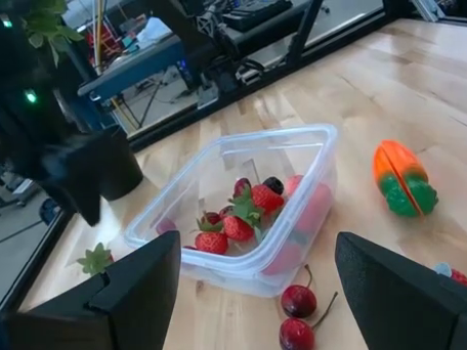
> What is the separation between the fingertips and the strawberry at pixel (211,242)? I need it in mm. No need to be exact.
199 millimetres
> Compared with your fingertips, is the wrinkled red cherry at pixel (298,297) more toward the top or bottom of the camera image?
Bottom
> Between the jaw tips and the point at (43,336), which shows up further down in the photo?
The point at (43,336)
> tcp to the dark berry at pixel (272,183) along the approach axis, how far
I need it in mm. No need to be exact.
218 millimetres
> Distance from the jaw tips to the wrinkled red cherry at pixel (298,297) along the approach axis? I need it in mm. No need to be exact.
99 millimetres
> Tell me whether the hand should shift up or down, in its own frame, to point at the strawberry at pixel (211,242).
Down
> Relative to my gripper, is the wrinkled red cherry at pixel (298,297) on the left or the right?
Right
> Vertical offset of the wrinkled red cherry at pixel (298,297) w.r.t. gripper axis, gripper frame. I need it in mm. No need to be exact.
99 millimetres down
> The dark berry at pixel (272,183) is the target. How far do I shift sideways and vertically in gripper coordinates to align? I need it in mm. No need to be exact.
33 millimetres right, then 55 millimetres down
